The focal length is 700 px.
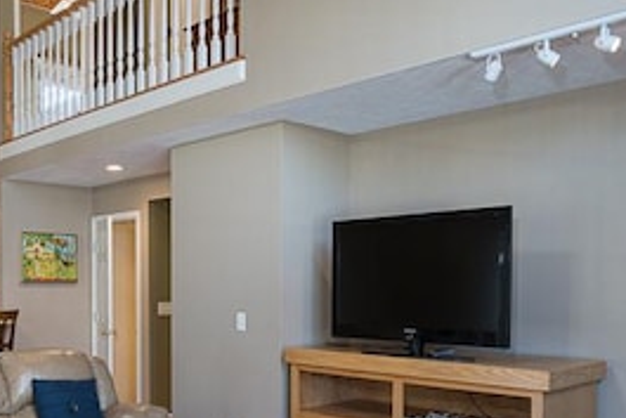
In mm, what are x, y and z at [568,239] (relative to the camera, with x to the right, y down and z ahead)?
(1418, 201, 4187)

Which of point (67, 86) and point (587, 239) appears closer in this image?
point (587, 239)

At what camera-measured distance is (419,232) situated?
13.5ft

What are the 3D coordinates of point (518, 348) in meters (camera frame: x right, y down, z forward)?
(1.21, 0.85, 4.29)

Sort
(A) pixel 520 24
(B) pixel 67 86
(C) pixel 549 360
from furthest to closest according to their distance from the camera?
1. (B) pixel 67 86
2. (C) pixel 549 360
3. (A) pixel 520 24

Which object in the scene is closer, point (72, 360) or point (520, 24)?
point (520, 24)

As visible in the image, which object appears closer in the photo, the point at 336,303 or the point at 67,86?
the point at 336,303

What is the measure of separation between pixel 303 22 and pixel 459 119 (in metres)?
1.23

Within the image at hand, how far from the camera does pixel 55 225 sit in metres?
6.96

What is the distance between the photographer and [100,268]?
23.7 ft

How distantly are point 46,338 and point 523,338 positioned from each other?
15.4 feet

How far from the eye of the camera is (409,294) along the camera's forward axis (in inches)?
162

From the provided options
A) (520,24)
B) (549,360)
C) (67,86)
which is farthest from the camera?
(67,86)

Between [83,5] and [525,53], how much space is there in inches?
151

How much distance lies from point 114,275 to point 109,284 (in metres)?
0.11

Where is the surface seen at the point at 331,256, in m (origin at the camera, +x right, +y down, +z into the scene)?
(0.11, 0.33, 4.72)

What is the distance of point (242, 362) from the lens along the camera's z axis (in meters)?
4.65

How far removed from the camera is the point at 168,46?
497cm

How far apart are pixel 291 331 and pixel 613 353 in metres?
1.83

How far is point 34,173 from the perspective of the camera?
20.7 ft

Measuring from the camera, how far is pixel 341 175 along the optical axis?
5009mm

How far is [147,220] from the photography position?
22.3 feet

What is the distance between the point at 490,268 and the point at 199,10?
260cm
